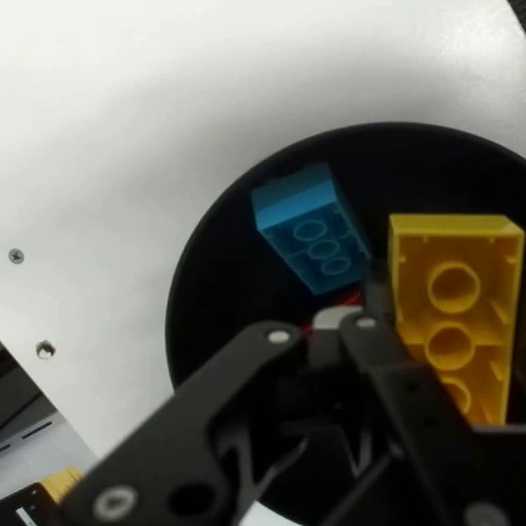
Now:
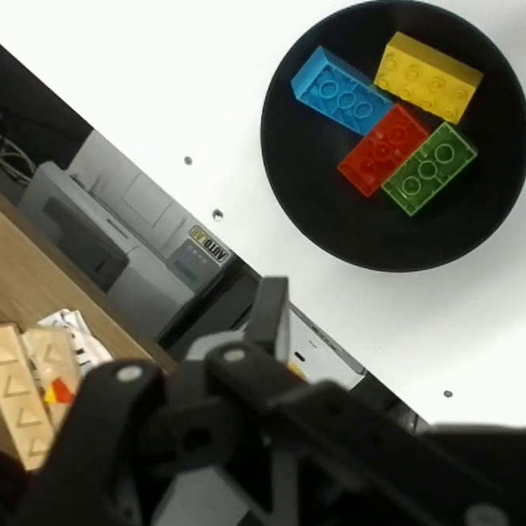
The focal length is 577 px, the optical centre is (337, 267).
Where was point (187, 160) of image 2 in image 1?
[15, 255]
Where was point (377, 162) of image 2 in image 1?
hidden
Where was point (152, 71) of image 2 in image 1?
out of view
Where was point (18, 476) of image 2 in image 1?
out of view
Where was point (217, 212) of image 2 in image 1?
[45, 346]
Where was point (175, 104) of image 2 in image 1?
[19, 166]
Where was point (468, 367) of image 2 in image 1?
out of view
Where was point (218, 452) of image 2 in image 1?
on the gripper
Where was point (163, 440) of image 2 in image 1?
on the gripper
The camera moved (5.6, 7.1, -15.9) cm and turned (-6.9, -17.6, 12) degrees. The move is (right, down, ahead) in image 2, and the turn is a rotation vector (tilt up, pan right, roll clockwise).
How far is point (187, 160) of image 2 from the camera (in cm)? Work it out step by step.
In image 1: (15, 255)
Lens distortion: small
Corrected for the turn = (15, 255) rotated by (6.9, 17.6, -12) degrees = (214, 233)
Shift in y = 233 - 160 = 73 px
Pixels from centre = 233 - 267 = -34 px
Depth = (focal length * move down - pixels from centre * move ahead) / shift = (577 * 7.1 - (-34) * (-15.9)) / 73 = (4096.7 - 540.6) / 73 = 3556.1 / 73 = 48.7 cm
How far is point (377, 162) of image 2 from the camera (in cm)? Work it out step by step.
In image 1: hidden, so can't triangulate
Depth by eye ~ 41.1 cm
